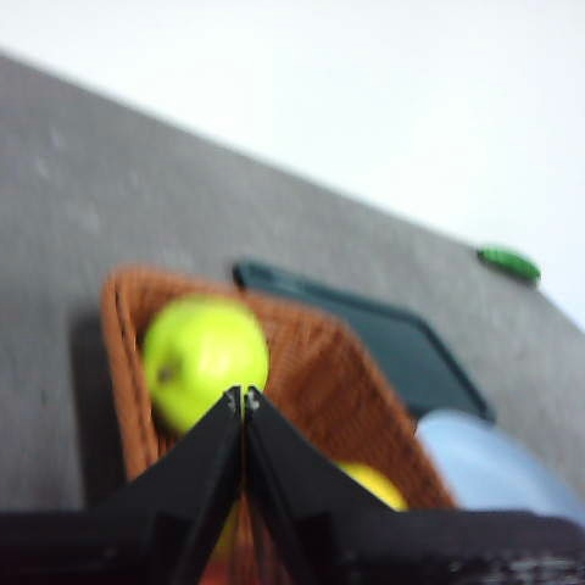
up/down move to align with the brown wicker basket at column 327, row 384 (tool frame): 13 centimeters down
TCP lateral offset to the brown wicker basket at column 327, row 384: 6 centimeters to the right
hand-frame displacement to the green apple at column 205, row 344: 2 centimeters to the left, 5 centimeters down and 14 centimeters forward
